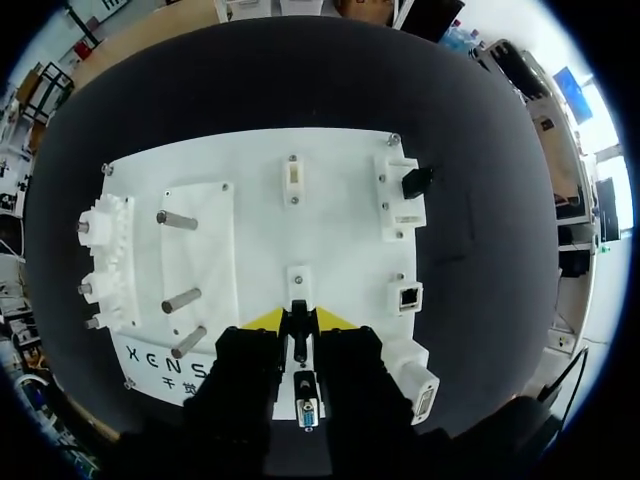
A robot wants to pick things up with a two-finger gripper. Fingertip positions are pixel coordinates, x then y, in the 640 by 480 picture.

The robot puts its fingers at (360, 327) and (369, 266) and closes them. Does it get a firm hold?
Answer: No

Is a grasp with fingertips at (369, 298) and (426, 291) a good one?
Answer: Yes

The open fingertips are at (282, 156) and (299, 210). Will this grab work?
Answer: Yes

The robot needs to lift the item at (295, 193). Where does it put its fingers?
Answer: [[266, 188], [318, 178]]

